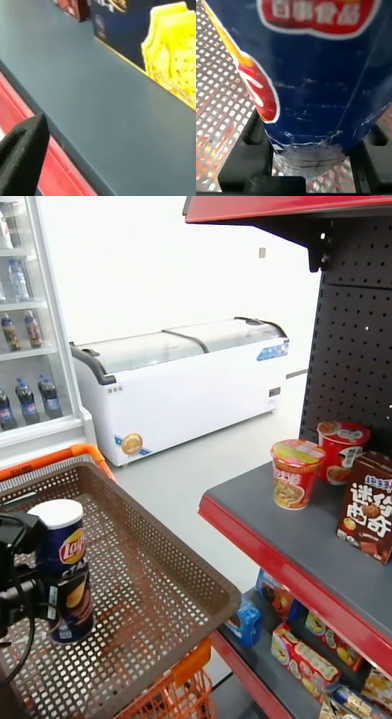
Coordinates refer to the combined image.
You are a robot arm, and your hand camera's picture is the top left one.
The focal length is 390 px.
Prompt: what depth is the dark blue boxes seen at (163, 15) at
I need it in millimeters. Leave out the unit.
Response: 297

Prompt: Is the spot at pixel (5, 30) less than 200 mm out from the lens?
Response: no

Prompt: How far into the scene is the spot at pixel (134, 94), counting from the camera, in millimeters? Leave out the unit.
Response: 331

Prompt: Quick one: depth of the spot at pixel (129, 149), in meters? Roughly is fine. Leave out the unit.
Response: 0.28

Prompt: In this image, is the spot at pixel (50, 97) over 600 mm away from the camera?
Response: no

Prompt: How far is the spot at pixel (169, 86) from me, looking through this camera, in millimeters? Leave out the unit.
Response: 324

